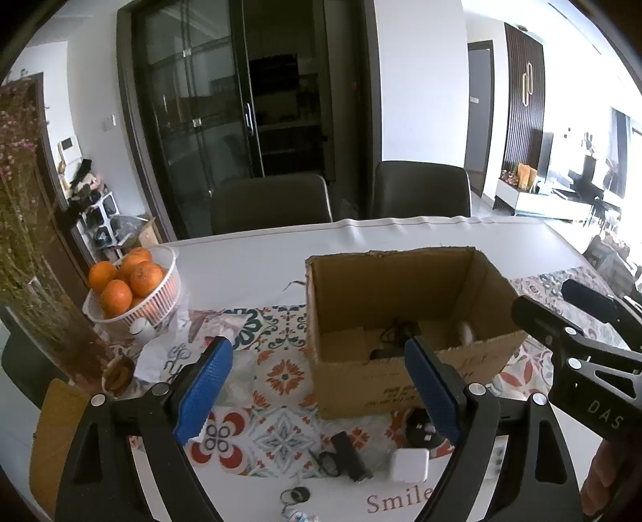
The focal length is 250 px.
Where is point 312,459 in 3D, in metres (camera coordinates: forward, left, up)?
(0.239, 0.007, -0.227)

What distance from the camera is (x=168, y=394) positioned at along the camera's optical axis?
6.6cm

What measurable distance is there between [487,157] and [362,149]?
199.8cm

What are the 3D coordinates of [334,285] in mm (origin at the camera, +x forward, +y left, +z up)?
(314, -20, -16)

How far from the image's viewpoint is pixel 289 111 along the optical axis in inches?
97.77

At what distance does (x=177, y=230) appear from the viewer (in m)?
1.648

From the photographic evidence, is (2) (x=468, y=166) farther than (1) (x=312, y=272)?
Yes

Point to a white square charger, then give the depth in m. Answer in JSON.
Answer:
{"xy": [409, 464], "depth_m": 0.199}

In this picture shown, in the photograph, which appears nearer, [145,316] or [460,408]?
[460,408]

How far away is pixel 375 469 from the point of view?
0.723 feet

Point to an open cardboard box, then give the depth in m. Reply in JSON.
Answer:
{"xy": [388, 284], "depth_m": 0.315}

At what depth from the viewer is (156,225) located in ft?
4.880

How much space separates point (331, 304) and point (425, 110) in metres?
1.416

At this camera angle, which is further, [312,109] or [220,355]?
[312,109]

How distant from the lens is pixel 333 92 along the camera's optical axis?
1244 millimetres

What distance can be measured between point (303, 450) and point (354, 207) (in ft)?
5.586

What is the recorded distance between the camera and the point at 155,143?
1.208m

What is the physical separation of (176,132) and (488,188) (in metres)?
3.222

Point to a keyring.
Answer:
[295, 494]

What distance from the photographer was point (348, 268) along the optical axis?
0.297 m
